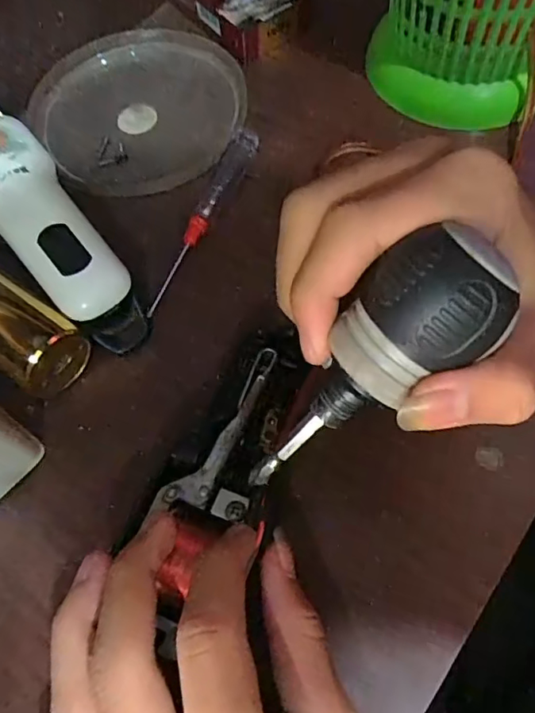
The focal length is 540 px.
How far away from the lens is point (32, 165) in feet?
0.899

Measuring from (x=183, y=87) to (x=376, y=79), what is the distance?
12.4 cm

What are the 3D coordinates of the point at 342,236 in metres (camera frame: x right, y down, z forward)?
(0.021, -0.034, 0.152)

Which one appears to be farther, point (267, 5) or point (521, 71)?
point (267, 5)

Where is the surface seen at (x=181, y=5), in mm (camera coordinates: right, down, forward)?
(-62, -251, 386)

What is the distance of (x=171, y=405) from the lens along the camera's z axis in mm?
249

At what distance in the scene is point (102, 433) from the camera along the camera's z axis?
0.822ft

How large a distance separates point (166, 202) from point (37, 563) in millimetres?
197

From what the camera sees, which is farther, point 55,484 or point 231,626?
point 55,484

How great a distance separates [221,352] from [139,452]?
5.8 cm

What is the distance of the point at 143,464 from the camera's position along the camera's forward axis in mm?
238

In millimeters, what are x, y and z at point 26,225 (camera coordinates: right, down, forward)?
(-116, -63, 259)

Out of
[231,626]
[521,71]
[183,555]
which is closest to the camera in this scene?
[231,626]

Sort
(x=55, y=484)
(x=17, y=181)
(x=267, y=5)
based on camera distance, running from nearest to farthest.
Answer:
(x=55, y=484), (x=17, y=181), (x=267, y=5)

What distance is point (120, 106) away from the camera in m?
0.345

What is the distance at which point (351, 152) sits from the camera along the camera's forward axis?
31.4 centimetres

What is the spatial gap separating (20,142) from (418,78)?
8.94 inches

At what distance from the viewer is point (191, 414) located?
0.801 feet

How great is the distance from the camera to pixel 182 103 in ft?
1.152

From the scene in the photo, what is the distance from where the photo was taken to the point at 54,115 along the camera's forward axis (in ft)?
1.119

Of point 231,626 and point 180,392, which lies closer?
point 231,626

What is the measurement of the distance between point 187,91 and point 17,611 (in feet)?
1.024

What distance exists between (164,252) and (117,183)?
6.6 cm
